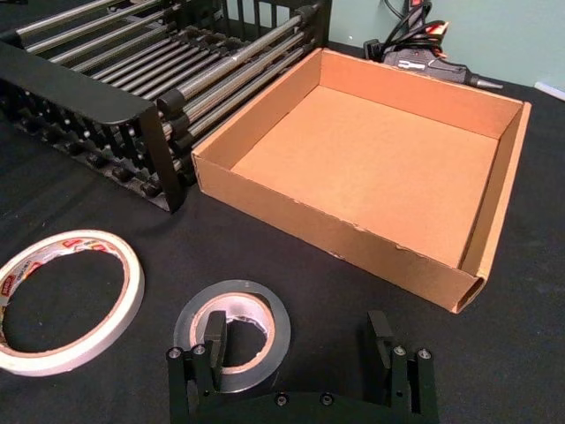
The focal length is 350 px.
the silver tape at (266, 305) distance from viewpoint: 19.7 cm
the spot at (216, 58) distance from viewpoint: 40.5 cm
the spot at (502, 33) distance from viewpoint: 35.8 cm
